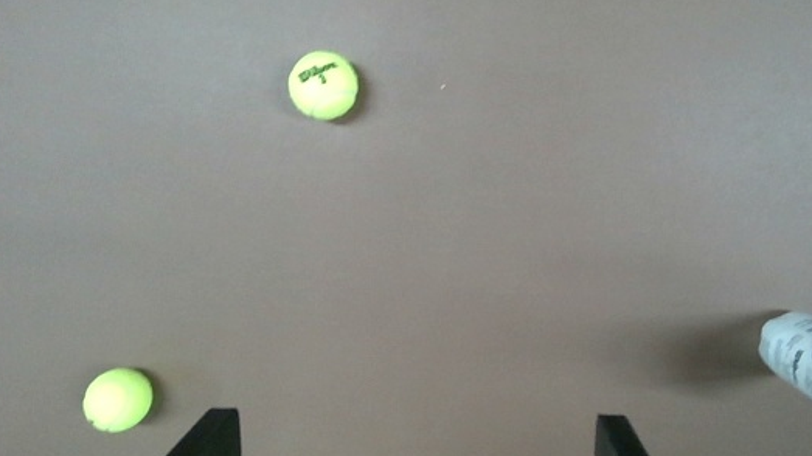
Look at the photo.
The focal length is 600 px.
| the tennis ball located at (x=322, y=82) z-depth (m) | 0.591 |
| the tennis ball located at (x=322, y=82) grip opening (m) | 0.066 |
